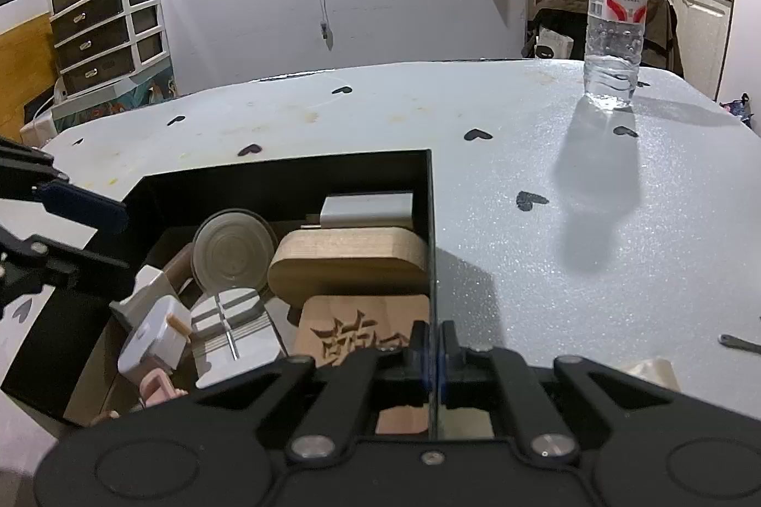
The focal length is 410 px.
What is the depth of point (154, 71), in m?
0.958
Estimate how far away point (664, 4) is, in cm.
90.9
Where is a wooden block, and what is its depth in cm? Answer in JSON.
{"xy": [377, 259], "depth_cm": 19.5}
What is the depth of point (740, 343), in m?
0.179
